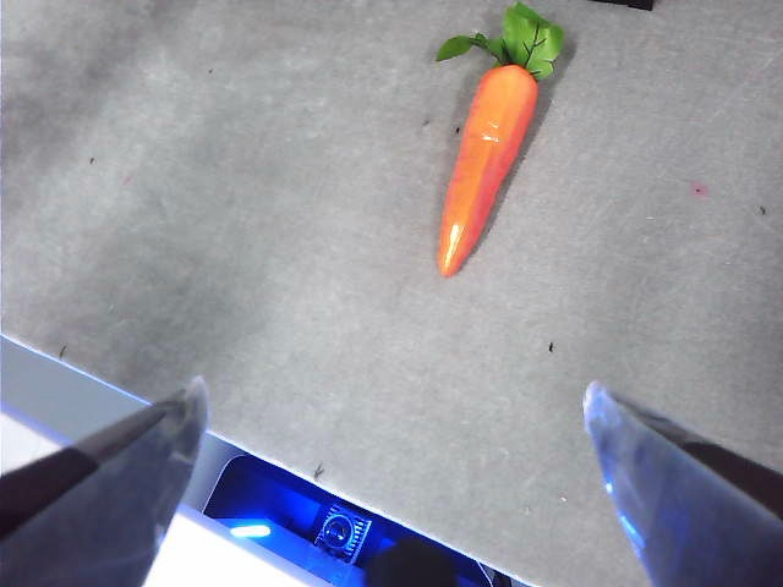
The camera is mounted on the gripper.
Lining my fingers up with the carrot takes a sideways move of 83 mm to the right.
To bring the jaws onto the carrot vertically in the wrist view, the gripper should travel 88 mm up.
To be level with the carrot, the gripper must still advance 279 mm.
